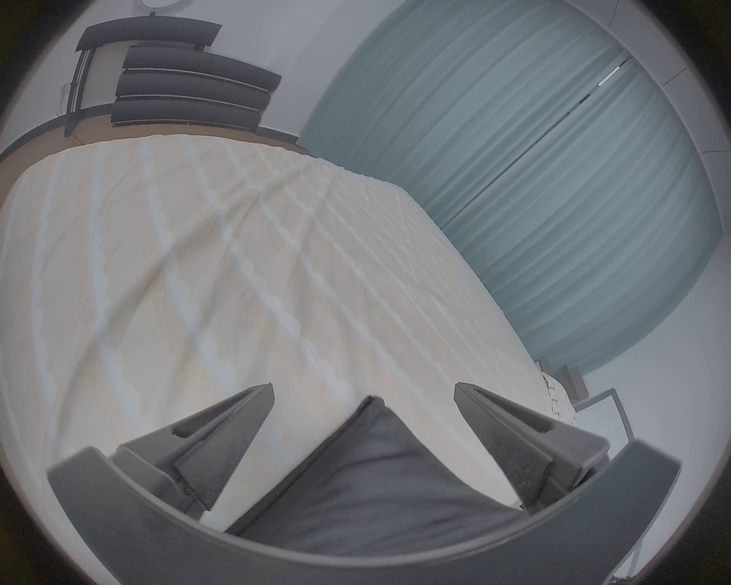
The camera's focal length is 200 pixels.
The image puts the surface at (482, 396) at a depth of 0.072 m.
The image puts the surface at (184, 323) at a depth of 0.127 m.
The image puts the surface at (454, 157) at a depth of 1.071 m.
